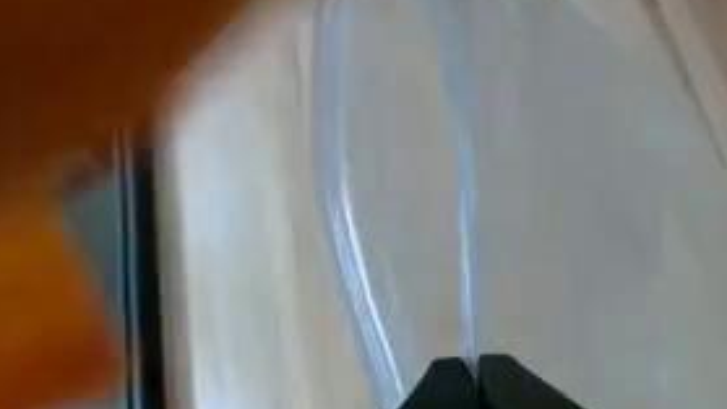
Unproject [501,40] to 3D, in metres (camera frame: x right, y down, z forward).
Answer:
(0.079, -0.093, 0.481)

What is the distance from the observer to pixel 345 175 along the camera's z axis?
519 millimetres

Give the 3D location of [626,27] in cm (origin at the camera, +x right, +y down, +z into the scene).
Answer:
(13.6, -9.1, 43.3)

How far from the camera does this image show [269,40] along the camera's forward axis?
0.612 meters

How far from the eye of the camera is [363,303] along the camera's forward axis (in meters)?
0.476

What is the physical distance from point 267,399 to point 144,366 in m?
0.111

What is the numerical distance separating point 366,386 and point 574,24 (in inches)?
8.86

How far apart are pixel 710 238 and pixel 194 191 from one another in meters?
0.363

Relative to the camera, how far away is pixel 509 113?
46.0cm

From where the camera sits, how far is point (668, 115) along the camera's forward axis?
401mm

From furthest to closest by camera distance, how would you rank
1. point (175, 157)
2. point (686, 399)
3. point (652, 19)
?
point (175, 157) → point (652, 19) → point (686, 399)

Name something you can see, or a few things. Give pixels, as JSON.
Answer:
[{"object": "clear bag", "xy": [465, 282]}]

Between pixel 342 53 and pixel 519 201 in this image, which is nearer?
pixel 519 201

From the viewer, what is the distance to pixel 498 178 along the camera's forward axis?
45.0 cm

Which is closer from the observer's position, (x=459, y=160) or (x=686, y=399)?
(x=686, y=399)

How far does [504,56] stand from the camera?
1.562 ft

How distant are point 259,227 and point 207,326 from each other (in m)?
0.073

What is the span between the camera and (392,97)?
0.518 metres
